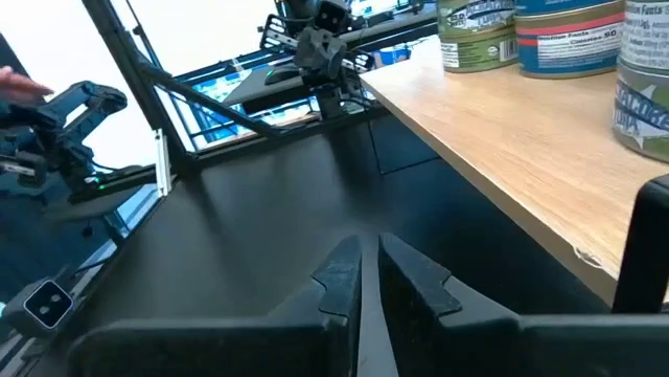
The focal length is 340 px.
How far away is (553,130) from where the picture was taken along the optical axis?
0.590 feet

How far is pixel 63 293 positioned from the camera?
1.315 ft

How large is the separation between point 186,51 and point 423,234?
4593 mm

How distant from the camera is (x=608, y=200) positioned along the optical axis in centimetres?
12.4

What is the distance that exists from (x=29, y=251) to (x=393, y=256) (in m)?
2.646

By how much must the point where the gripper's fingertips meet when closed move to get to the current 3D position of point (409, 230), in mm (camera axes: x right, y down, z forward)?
(66, 28, 266)

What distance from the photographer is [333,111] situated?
75.8cm

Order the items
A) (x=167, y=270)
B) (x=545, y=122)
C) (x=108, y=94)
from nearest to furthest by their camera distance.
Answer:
(x=545, y=122), (x=167, y=270), (x=108, y=94)

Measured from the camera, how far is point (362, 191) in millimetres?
480

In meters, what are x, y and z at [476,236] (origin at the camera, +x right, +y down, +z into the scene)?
(0.136, 0.047, 0.338)

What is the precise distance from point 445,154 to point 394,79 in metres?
0.192

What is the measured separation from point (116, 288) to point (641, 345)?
20.57 inches

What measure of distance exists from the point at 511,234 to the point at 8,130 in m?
0.989

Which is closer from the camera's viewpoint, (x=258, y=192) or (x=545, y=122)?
(x=545, y=122)

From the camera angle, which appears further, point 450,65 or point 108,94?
point 108,94

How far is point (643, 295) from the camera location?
0.092 meters

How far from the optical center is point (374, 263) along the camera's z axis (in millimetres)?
344

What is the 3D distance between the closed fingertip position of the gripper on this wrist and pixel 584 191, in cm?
9.0

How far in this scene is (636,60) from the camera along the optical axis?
0.139 m

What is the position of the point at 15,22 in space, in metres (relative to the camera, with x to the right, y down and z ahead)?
(-1.171, -0.598, 1.217)

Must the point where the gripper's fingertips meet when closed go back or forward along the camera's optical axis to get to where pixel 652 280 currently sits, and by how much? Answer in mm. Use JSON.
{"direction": "back", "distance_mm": 20}

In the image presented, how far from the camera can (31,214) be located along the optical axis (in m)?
2.012

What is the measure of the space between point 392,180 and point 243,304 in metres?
0.255

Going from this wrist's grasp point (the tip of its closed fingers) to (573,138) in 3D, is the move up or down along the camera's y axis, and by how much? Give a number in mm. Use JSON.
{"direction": "up", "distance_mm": 43}

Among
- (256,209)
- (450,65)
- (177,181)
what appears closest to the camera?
(450,65)

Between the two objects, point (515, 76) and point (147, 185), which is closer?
point (515, 76)

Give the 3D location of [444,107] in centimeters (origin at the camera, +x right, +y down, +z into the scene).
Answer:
(7.9, -6.1, 25.5)
